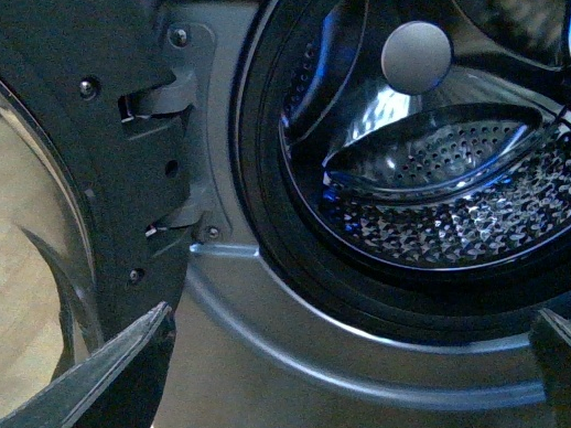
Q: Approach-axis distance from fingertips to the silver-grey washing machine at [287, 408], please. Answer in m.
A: 0.23
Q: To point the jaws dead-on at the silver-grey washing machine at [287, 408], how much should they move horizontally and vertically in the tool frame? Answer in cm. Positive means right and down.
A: -3, 32
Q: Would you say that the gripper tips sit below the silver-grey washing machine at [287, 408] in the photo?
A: no
